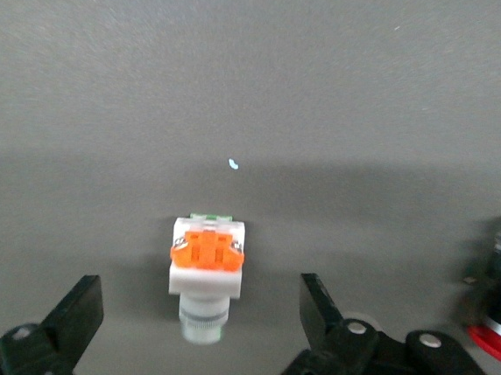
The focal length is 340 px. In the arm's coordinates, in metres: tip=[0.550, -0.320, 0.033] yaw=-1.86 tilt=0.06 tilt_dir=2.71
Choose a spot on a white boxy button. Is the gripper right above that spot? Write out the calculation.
White boxy button: pixel (208, 281)
Where the gripper would land: (203, 287)
Error right in the image ~ 0.002 m
Error up in the image ~ 0.004 m
Image right, in the arm's axes = (cos(yaw), sin(yaw)) = (cos(-1.86), sin(-1.86)) = (-0.285, -0.958)
Image up, in the arm's axes = (-sin(yaw), cos(yaw)) = (0.958, -0.285)
Move = error right * image right + error up * image up = 0.002 * (-0.285, -0.958) + 0.004 * (0.958, -0.285) = (0.003, -0.003) m
Goal = tip + move = (0.550, -0.320) + (0.003, -0.003) = (0.553, -0.323) m
Length of the move = sqrt(0.003**2 + (-0.003)**2) = 0.004 m
Lined up (within 0.02 m)? 0.004 < 0.02, so yes
